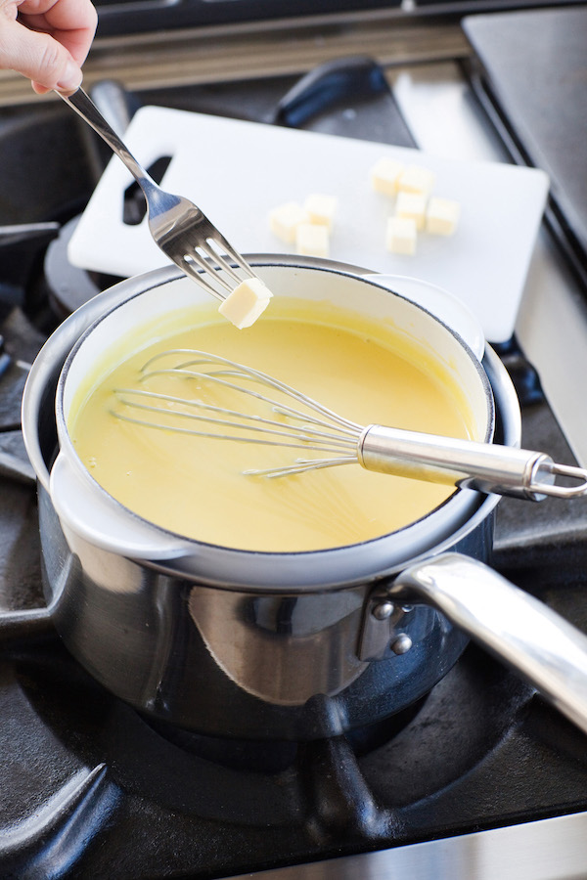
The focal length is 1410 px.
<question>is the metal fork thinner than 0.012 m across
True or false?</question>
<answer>False.</answer>
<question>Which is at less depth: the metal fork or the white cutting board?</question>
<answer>metal fork</answer>
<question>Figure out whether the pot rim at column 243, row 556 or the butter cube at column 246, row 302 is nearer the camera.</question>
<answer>pot rim</answer>
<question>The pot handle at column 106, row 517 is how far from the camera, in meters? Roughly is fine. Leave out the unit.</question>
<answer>0.51</answer>
